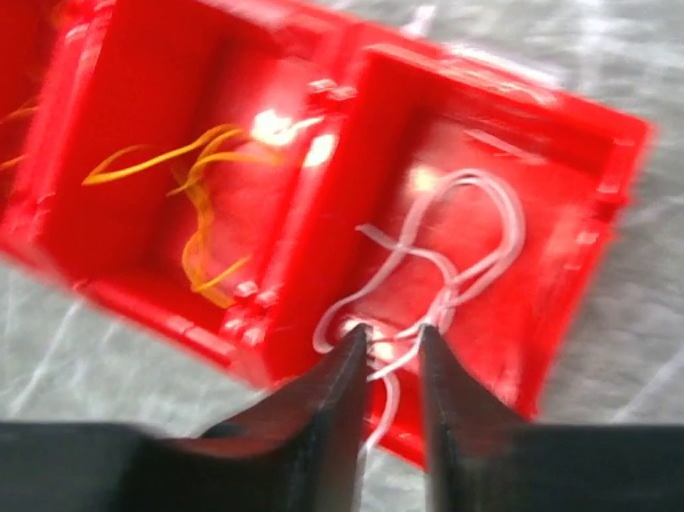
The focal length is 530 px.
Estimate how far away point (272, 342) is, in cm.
22.7
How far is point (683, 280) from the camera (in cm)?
25.8
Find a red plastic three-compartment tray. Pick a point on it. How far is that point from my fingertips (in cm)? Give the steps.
Where the fingertips would meet: pixel (395, 336), depth ≈ 14.9 cm
Red plastic three-compartment tray: pixel (124, 50), depth ≈ 24.2 cm
Forward = object depth − fingertip depth = 24.2 − 14.9 = 9.3 cm
Right of the fingertips ≈ -13.0 cm
Down from the fingertips ≈ -12.2 cm
Straight-line distance = √(forward² + right² + down²) = √(9.3² + (-13.0)² + (-12.2)²) = 20.1 cm
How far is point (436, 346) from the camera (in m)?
0.12
